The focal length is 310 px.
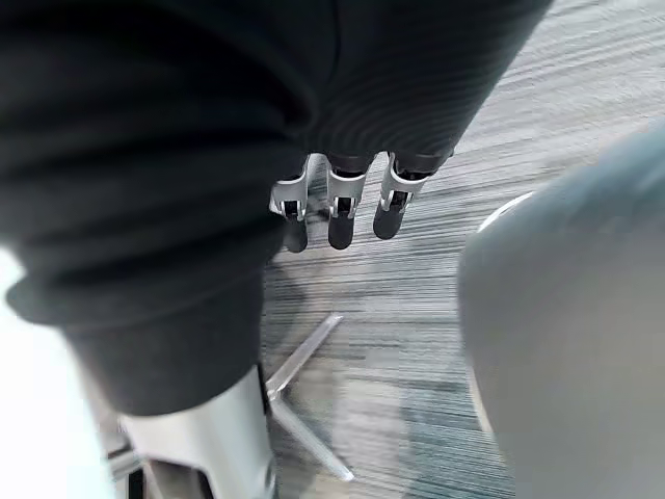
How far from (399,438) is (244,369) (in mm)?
629

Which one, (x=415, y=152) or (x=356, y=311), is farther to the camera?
(x=356, y=311)

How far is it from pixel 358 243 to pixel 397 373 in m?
0.264

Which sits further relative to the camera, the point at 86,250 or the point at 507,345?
the point at 507,345

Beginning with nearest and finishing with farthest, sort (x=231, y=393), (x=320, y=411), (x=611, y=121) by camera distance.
(x=231, y=393)
(x=611, y=121)
(x=320, y=411)

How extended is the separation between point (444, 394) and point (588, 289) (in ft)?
1.714

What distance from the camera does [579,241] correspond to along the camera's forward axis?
0.111 metres

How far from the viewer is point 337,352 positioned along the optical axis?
25.90 inches

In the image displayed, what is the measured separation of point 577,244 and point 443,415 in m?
0.543

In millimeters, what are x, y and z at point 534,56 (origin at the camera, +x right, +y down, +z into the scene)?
(348, -342, 511)

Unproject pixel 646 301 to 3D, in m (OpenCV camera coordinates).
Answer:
(0.102, 0.012, 0.097)

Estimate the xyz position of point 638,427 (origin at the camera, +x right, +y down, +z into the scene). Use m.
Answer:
(0.146, 0.076, 0.142)

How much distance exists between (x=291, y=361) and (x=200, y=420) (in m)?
0.629

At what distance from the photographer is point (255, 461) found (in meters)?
0.075

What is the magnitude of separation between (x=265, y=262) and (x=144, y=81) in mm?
36

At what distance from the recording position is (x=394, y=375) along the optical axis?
60.4 cm

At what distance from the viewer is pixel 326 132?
0.068m

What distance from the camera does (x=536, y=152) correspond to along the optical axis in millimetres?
508

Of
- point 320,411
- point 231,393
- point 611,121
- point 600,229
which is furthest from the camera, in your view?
point 320,411

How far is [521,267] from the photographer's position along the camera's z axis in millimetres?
125

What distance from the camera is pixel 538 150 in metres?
0.507

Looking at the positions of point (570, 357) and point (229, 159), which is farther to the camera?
point (570, 357)

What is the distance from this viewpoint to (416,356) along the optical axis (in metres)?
0.588
